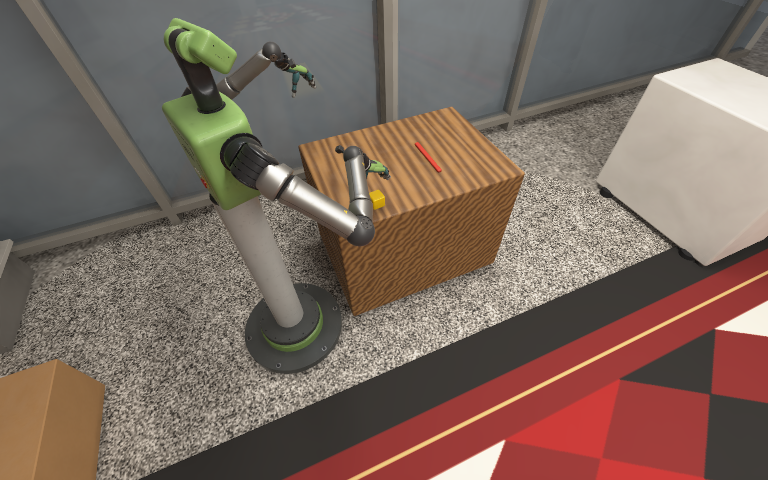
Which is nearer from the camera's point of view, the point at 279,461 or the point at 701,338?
the point at 279,461

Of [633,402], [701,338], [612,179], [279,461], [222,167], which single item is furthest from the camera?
[612,179]

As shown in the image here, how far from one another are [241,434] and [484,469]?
1124mm

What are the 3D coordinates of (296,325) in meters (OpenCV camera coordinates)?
(-0.467, 0.456, 1.874)

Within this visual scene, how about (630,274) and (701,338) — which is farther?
(630,274)

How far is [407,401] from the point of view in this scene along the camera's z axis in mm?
1725

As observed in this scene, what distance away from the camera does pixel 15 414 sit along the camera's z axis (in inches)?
55.85

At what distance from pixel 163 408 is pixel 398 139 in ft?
5.971

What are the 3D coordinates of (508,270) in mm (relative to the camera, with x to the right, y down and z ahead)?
(793, 194, 2240)

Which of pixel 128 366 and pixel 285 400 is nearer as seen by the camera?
pixel 285 400

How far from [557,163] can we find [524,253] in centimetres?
108.1

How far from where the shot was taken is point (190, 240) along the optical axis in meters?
2.478

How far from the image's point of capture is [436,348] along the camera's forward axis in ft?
6.287

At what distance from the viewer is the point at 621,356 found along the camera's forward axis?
6.046 feet

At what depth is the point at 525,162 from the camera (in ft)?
9.690

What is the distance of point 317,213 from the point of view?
1009 millimetres

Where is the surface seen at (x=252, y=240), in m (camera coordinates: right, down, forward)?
(-0.501, 0.002, 1.339)

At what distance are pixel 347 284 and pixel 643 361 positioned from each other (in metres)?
1.583

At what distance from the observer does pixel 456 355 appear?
1.869 m

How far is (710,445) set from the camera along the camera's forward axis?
157.1 centimetres

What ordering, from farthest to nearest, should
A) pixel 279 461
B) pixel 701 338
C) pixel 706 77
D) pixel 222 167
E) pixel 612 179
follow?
pixel 612 179 → pixel 706 77 → pixel 701 338 → pixel 279 461 → pixel 222 167

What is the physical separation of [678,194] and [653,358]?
3.437 ft

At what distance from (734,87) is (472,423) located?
91.71 inches
